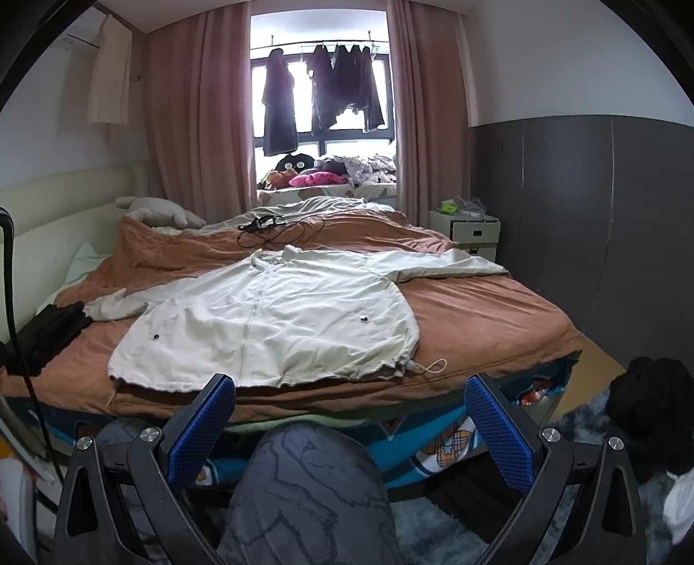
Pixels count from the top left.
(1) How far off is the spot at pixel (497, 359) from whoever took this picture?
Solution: 0.43 meters.
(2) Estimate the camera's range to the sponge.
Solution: No sponge visible.
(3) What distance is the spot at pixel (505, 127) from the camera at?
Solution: 1.50 meters.
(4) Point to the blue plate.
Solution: Blue plate not found.
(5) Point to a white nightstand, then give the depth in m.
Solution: (470, 231), 1.72 meters
